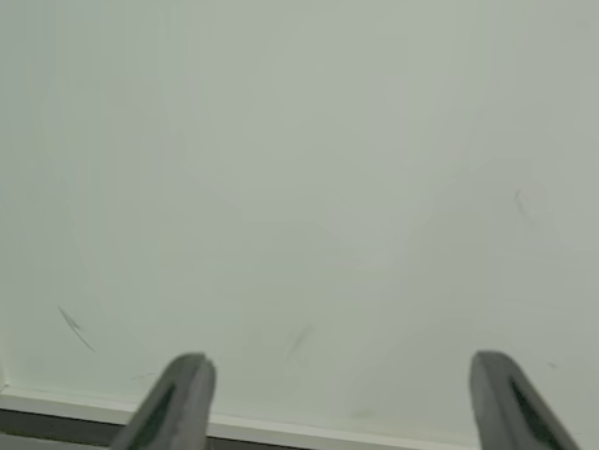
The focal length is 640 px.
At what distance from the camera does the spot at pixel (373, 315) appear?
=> 680mm
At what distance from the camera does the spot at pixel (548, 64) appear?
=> 566mm
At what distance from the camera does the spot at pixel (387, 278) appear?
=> 661mm
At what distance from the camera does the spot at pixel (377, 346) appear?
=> 693mm
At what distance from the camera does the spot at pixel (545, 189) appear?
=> 604mm
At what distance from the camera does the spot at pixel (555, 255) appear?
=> 626mm
